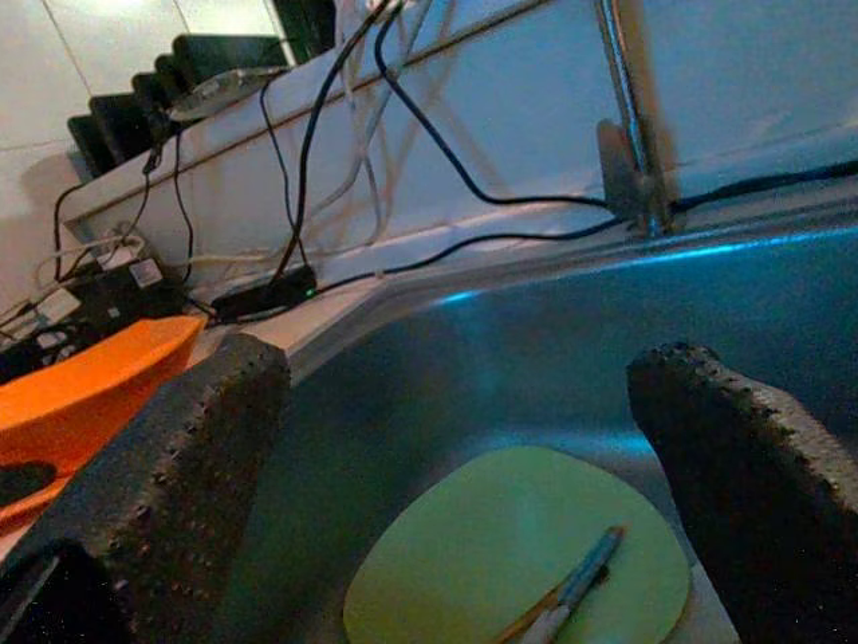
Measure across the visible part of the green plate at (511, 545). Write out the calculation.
Actual size ~ 21.6 cm
Edge pixels: (376, 545), (679, 545)
Size in the image = 679 - 376 = 303 px
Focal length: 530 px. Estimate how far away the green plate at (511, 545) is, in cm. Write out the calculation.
Distance = focal length * actual size / size in the image = 530 * 21.6 / 303 = 37.8 cm
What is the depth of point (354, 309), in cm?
49.3
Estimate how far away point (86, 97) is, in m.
0.892
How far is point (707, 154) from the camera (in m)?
0.415
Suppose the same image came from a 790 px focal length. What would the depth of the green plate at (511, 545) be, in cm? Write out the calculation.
Distance = focal length * actual size / size in the image = 790 * 21.6 / 303 = 56.3 cm
